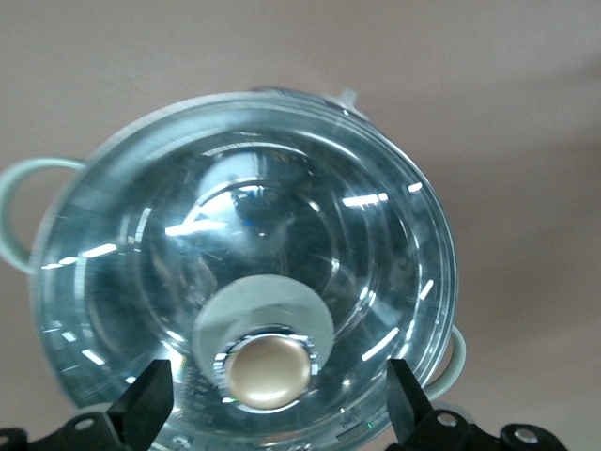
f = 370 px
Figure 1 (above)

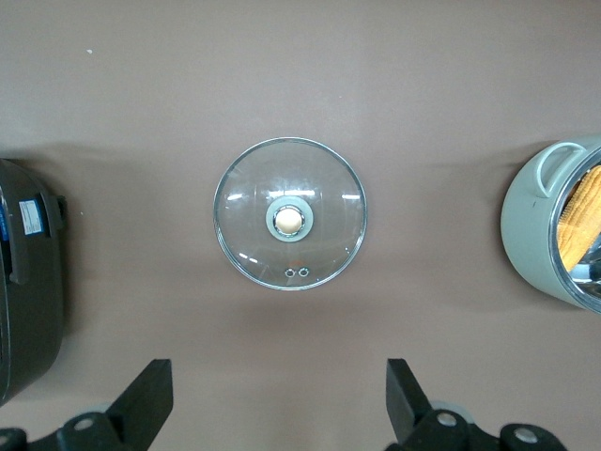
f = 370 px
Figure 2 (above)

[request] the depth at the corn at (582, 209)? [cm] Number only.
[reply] 49.6
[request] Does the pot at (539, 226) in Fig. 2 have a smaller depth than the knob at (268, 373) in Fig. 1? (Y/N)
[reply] N.
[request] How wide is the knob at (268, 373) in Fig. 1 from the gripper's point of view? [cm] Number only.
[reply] 4.0
